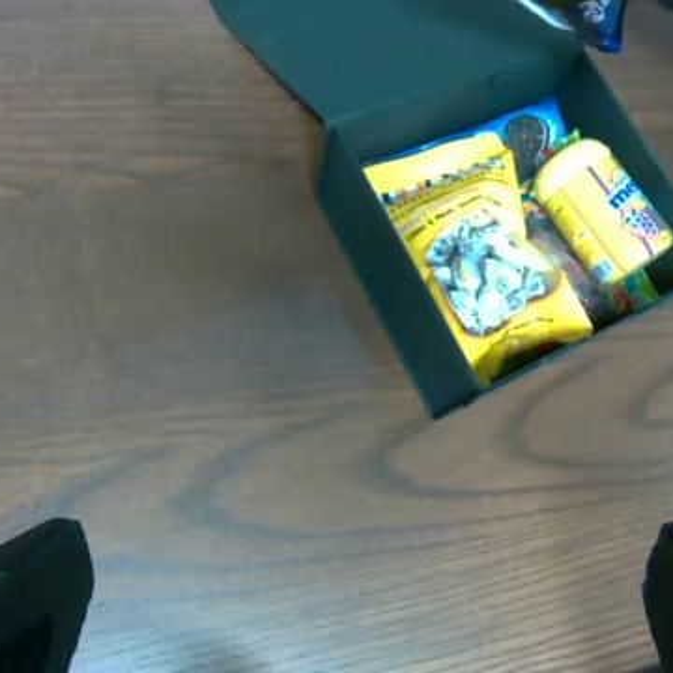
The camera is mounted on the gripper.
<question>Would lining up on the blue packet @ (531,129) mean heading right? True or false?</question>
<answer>True.</answer>
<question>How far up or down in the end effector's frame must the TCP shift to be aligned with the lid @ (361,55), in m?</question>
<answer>0.062 up</answer>
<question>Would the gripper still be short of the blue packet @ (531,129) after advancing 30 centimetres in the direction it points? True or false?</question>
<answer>True.</answer>
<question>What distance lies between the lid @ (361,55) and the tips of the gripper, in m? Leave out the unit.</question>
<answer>0.450</answer>
